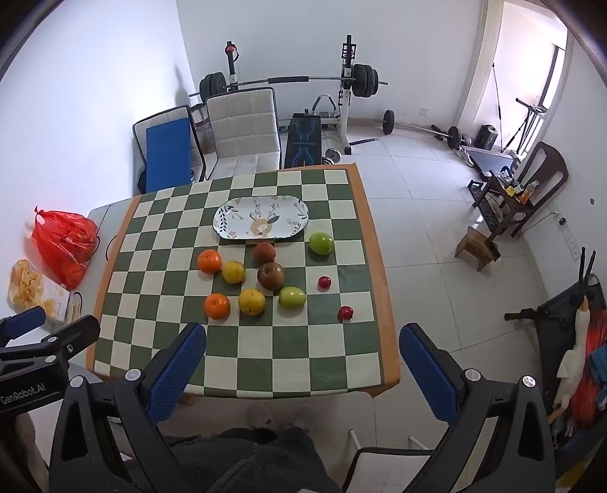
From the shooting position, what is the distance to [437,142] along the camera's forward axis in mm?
2159

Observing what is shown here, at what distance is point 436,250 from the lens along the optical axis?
1411mm

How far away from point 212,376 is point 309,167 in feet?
2.303

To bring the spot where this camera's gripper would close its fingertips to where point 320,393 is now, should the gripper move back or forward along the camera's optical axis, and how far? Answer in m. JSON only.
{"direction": "forward", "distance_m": 0.296}

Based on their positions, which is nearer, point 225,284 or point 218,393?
point 218,393

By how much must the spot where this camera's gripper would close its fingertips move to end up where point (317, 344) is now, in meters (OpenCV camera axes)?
(0.034, 0.151, 0.352)

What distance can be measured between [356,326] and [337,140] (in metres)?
2.069

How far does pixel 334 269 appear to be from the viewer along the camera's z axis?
57.1 centimetres

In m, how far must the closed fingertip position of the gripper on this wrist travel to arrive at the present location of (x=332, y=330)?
0.393

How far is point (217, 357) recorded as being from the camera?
0.467 meters

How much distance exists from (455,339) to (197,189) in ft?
4.942

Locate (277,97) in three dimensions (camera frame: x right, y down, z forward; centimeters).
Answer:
(-24.1, -158.1, 191.1)

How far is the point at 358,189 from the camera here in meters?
0.711

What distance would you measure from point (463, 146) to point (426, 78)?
0.885m

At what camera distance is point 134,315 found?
511 mm

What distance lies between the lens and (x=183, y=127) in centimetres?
102.2

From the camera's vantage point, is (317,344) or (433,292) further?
(433,292)

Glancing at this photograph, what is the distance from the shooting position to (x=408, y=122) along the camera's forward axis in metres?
2.173

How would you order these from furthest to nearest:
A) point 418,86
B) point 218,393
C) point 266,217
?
point 418,86
point 266,217
point 218,393

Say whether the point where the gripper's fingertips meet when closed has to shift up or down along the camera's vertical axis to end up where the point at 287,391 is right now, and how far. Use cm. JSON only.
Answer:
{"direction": "down", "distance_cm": 24.3}

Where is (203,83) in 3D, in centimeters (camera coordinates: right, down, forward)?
(-79.0, -139.8, 137.7)

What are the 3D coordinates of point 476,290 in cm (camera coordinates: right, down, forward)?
(118.5, 22.3, 124.9)

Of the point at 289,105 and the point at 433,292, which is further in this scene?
the point at 289,105

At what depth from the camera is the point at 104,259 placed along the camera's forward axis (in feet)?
1.991

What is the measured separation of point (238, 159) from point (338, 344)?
3.956ft

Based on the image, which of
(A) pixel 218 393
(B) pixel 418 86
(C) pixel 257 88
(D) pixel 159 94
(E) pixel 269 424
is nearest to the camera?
(A) pixel 218 393

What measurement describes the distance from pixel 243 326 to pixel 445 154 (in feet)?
8.673
